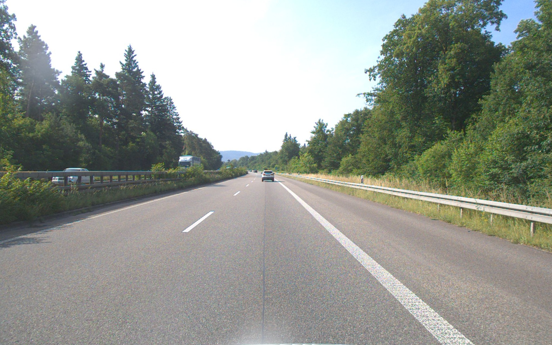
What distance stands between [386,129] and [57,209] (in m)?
61.1

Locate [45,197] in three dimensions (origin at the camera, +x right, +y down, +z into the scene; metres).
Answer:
(-7.04, 0.74, 14.41)

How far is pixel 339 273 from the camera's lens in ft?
23.0

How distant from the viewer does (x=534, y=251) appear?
9.07 meters

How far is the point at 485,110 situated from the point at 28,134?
6103cm

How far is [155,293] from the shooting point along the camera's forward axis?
19.3ft

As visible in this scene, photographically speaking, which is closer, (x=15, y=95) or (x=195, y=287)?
(x=195, y=287)

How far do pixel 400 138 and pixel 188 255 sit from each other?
189 ft

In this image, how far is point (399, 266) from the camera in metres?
7.65

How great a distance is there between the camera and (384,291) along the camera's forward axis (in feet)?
19.7

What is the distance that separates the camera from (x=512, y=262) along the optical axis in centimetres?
795

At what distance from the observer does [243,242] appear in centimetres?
995

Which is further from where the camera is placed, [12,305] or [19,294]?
[19,294]

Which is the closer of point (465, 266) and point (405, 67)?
point (465, 266)

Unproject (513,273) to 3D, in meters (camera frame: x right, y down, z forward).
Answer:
(3.61, 1.46, 7.10)

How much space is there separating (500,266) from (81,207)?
14035mm

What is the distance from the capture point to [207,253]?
8.49 m

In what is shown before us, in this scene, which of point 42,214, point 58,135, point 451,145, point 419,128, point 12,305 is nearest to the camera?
point 12,305

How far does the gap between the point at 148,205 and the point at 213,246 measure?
35.8 ft

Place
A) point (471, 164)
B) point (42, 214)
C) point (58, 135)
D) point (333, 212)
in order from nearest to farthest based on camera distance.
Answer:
point (42, 214), point (333, 212), point (471, 164), point (58, 135)

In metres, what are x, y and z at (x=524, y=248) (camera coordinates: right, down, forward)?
(4.94, 1.45, 9.33)

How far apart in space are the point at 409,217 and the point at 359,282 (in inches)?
376

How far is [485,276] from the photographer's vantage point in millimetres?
6818
